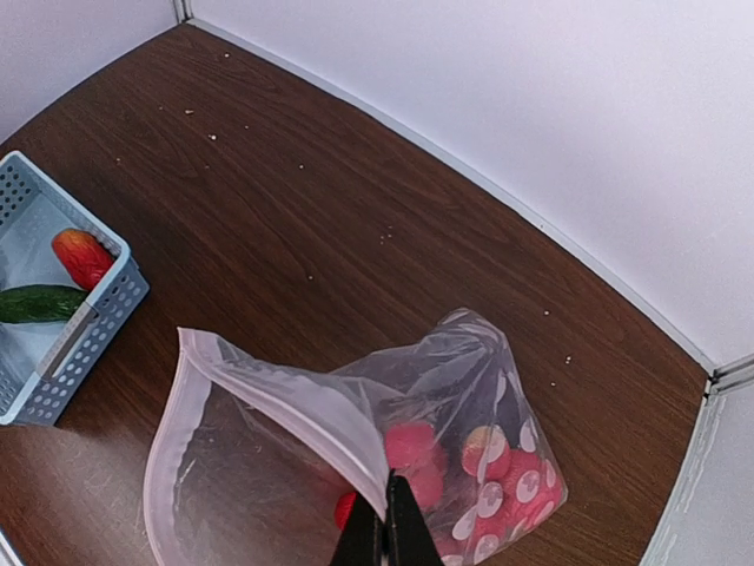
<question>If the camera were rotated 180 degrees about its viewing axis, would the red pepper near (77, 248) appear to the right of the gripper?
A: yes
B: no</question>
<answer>A</answer>
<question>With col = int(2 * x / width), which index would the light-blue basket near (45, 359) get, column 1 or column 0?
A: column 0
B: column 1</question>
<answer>A</answer>
